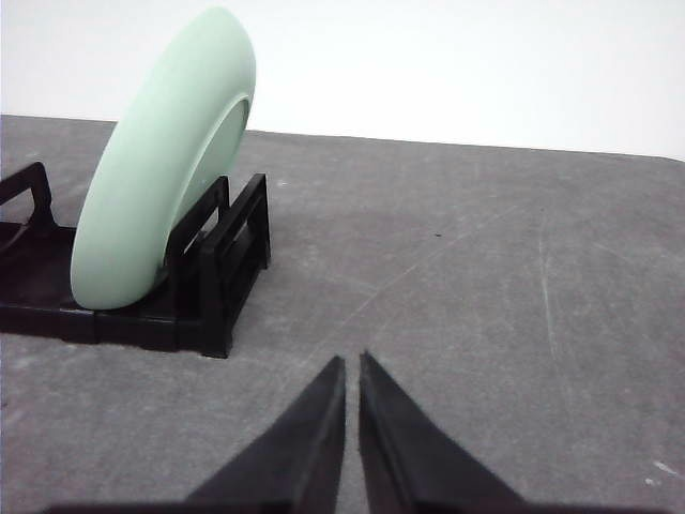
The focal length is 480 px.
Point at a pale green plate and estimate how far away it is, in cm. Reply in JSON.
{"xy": [174, 141], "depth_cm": 22.5}
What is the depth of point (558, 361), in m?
0.312
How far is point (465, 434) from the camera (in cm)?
26.0
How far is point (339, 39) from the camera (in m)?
0.638
